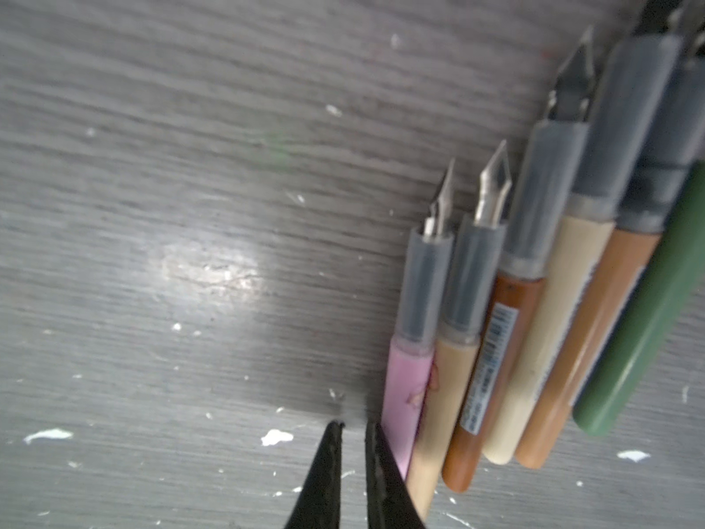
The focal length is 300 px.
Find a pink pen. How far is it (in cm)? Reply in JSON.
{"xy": [432, 239], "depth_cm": 6.7}
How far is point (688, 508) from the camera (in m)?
0.13
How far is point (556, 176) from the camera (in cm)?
6.1
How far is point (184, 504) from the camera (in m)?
0.12
